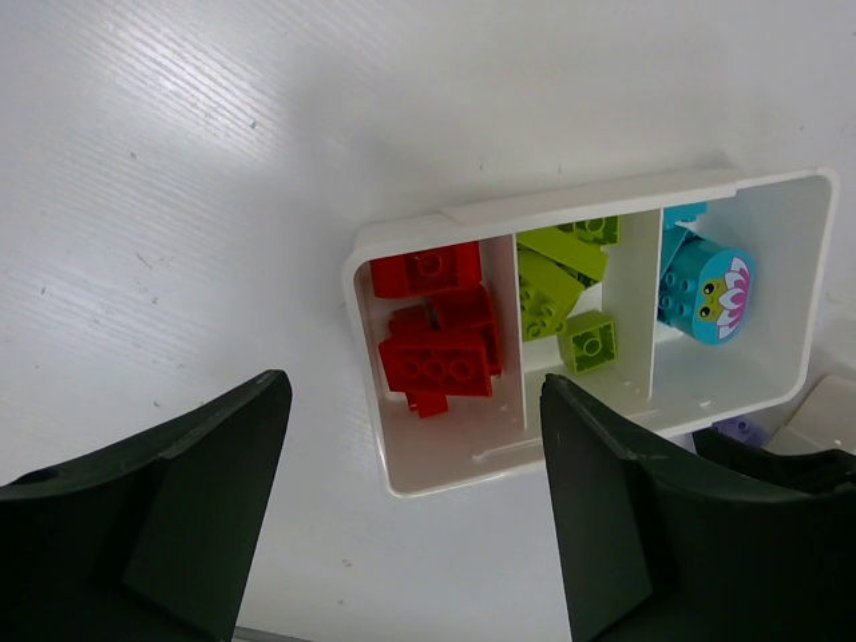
Tell me the gap between the fingertips and the small curved lime green brick at 586,344. In inches, please. -> My estimate: 9.1 inches.
